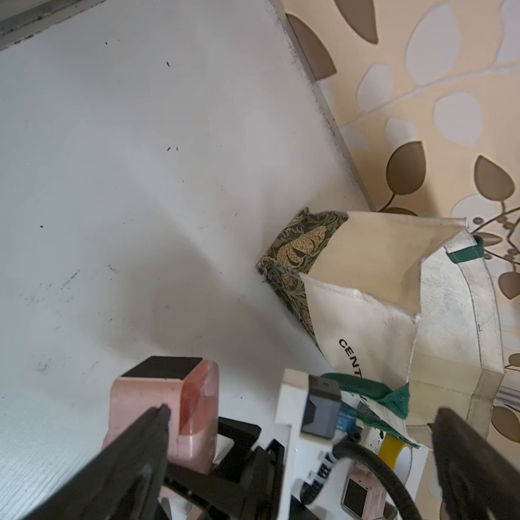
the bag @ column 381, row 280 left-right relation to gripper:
right
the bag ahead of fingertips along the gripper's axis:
18.3 cm
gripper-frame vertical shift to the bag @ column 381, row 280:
5.9 cm down
